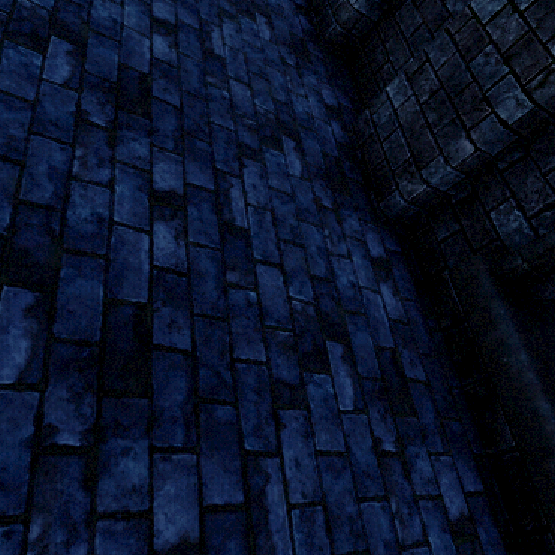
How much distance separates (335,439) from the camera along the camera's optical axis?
2.20 meters

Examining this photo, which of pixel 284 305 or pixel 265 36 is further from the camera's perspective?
pixel 265 36

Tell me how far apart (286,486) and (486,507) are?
1.28m

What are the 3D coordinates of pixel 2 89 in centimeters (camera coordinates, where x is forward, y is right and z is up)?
(201, -123, 84)

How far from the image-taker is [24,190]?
1.85 m

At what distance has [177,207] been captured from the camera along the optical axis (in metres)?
2.31

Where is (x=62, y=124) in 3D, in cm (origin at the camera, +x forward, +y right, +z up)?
(212, -100, 71)

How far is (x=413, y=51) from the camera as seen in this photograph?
386 centimetres

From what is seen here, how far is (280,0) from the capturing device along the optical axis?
4.41m

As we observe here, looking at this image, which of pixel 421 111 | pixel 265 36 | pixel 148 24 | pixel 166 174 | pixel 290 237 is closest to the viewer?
pixel 166 174

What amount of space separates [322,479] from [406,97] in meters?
2.63

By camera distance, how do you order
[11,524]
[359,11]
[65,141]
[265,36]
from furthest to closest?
[359,11] > [265,36] > [65,141] > [11,524]

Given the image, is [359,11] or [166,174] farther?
[359,11]

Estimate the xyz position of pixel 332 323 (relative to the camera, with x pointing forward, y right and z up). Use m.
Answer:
(2.57, 0.28, -0.24)

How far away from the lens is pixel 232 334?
2135 mm

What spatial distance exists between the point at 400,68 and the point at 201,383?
324 centimetres

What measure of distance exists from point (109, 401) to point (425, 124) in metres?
2.65

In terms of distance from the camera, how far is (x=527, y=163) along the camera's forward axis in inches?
115

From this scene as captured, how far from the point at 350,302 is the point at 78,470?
1.69 meters

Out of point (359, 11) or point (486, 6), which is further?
point (359, 11)

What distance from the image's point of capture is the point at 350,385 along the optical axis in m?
2.43

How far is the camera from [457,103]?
3.05 metres

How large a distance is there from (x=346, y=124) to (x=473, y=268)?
5.75ft
